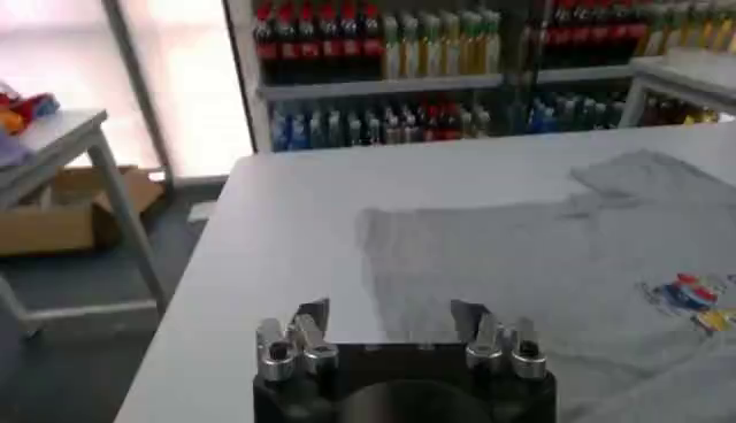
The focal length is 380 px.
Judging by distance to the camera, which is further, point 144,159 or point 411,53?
point 144,159

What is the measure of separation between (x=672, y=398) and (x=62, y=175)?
8.097 ft

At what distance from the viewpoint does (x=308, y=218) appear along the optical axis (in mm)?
510

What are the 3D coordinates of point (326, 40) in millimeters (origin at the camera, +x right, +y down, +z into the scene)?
(-144, -588, 1266)

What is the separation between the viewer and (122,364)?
117.5 cm

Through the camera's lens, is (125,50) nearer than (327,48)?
No

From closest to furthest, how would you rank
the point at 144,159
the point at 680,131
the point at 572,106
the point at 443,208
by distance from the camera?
the point at 443,208
the point at 680,131
the point at 572,106
the point at 144,159

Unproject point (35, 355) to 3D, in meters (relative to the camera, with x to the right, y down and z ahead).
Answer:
(-1.089, 0.454, 1.230)

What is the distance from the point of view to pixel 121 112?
1.885 meters

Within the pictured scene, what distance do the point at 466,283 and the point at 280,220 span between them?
0.257 metres

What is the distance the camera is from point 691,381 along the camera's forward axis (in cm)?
29.1

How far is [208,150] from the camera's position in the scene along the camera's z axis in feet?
6.579

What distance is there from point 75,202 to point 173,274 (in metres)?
0.796

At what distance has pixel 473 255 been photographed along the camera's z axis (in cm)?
43.2

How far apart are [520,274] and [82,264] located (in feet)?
6.060

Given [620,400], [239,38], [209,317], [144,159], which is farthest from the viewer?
[144,159]

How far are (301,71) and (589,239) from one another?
115.5 centimetres

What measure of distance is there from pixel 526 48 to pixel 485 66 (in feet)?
0.494

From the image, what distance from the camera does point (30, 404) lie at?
1087 millimetres

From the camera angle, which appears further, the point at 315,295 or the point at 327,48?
the point at 327,48

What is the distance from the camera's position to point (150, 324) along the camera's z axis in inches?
50.94

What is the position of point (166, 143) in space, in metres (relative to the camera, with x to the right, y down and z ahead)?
(-1.058, -0.382, 1.967)

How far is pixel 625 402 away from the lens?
0.277 meters
